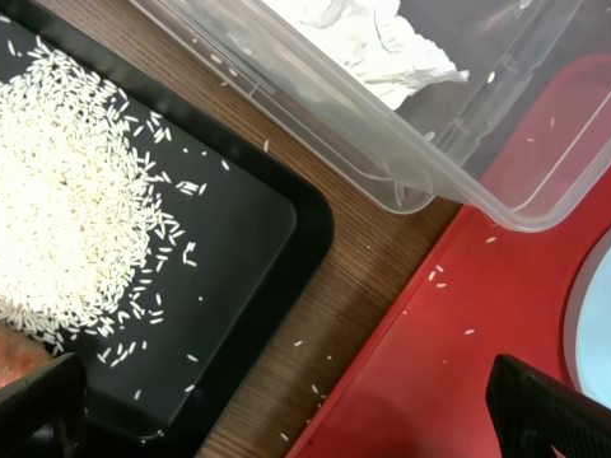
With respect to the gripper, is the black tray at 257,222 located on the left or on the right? left
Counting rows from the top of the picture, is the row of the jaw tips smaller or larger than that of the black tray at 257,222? larger
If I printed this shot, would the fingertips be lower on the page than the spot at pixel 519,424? no
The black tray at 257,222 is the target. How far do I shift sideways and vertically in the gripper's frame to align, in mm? 18 millimeters left / 25 millimeters down
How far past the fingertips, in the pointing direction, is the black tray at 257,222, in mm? 139 millimeters
